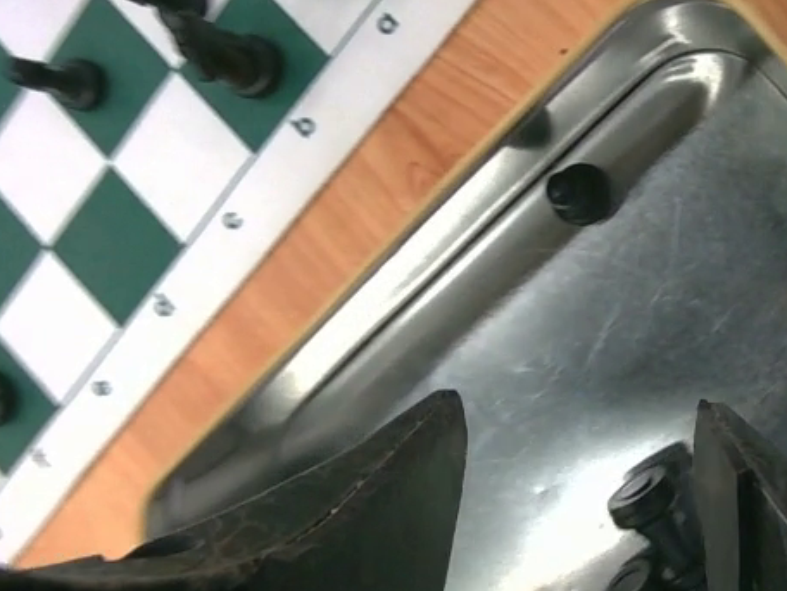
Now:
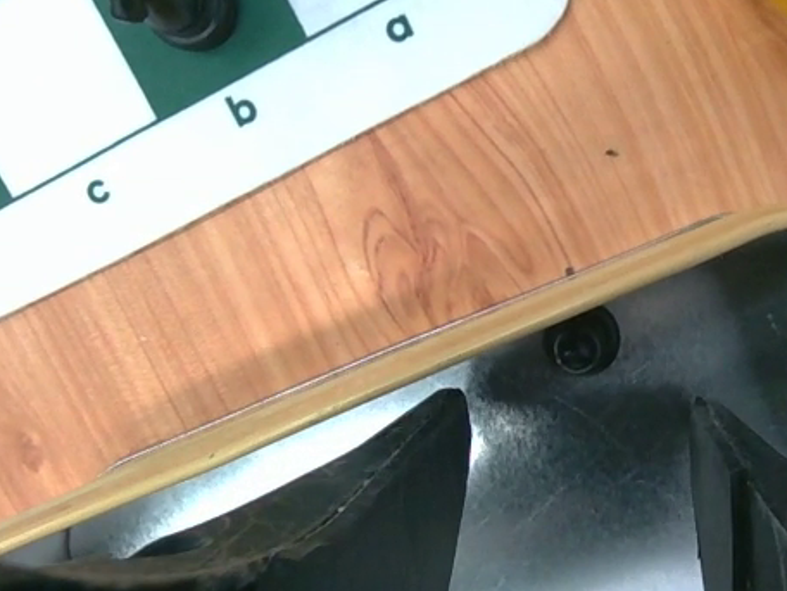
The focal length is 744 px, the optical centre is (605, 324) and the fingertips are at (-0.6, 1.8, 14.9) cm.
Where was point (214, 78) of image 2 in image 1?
[280, 110]
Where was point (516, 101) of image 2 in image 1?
[483, 41]
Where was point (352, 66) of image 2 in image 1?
[364, 64]
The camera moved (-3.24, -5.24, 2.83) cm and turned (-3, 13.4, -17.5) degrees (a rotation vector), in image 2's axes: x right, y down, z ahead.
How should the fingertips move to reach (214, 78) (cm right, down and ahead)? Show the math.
In image 1: (280, 110)
Lens distortion: small
With the camera's turn undone = (280, 110) rotated by (3, -13.4, 17.5) degrees = (142, -96)
Disparity in y = -96 - 78 = -174 px
Pixels from centre = -96 - 324 = -420 px
Depth = (focal length × move down - pixels from centre × move ahead) / disparity = (744 × (-5.24) - (-420) × 2.83) / (-174) = (-3898.56 - (-1188.6)) / (-174) = -2709.96 / (-174) = 15.6 cm
Right of the camera = (x - centre x) × depth / focal length = (214 - 605) × 15.6 / 744 = -8.2 cm
Down from the camera = (y - centre y) × depth / focal length = (78 - 324) × 15.6 / 744 = -5.2 cm
From the fingertips = (right, down, depth) - fingertips = (-8.2, -5.2, 15.6) - (-0.6, 1.8, 14.9) = (-7.6, -7.0, 0.7) cm
Between the fingers? no
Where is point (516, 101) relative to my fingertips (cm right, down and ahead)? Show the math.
In image 1: (483, 41)
Lens distortion: small
With the camera's turn undone = (483, 41) rotated by (3, -13.4, 17.5) degrees = (399, -75)
Disparity in y = -75 - 101 = -176 px
Pixels from centre = -75 - 324 = -399 px
Depth = (focal length × move down - pixels from centre × move ahead) / disparity = (744 × (-5.24) - (-399) × 2.83) / (-176) = (-3898.56 - (-1129.17)) / (-176) = -2769.39 / (-176) = 15.7 cm
Right of the camera = (x - centre x) × depth / focal length = (516 - 605) × 15.7 / 744 = -1.9 cm
Down from the camera = (y - centre y) × depth / focal length = (101 - 324) × 15.7 / 744 = -4.7 cm
From the fingertips = (right, down, depth) - fingertips = (-1.9, -4.7, 15.7) - (-0.6, 1.8, 14.9) = (-1.3, -6.5, 0.8) cm
Between the fingers? no
